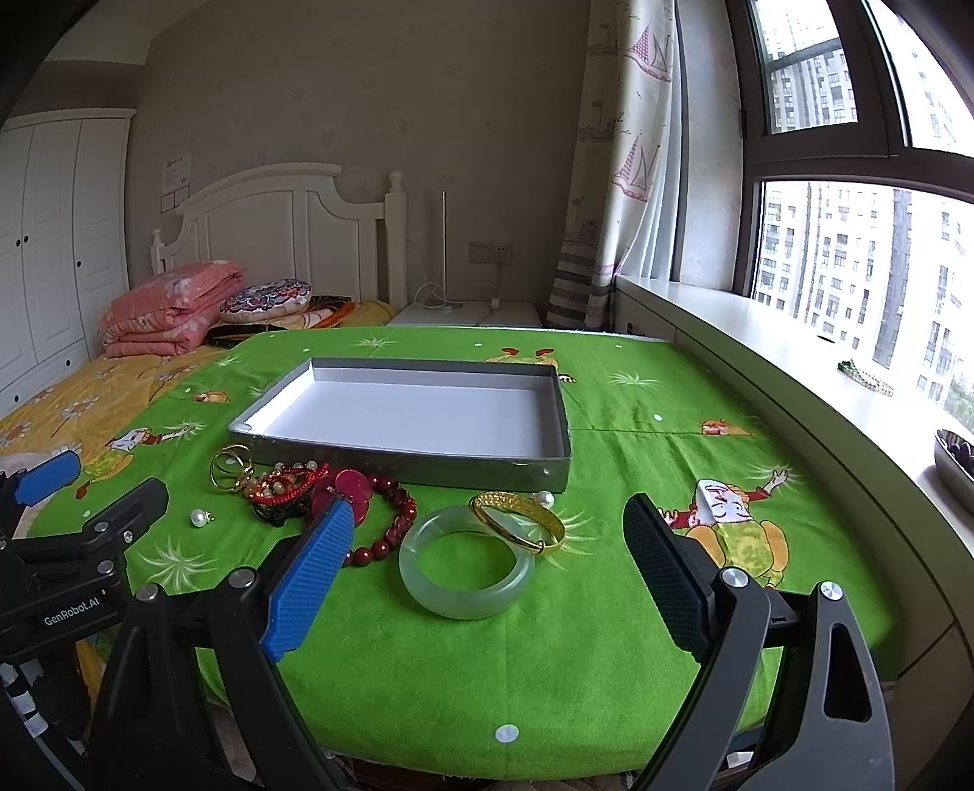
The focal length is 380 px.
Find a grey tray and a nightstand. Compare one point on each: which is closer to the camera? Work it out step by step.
Grey tray: at (414, 421), depth ≈ 35.6 cm
Nightstand: at (475, 314), depth ≈ 131.3 cm
Compare the depths: 35.6 < 131.3
Answer: grey tray
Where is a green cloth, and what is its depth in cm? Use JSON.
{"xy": [583, 665], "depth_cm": 15.1}
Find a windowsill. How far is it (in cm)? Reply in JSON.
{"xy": [806, 355], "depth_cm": 40.4}
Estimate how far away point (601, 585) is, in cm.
19.8
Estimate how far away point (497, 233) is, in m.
1.404
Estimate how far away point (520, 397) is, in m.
0.400
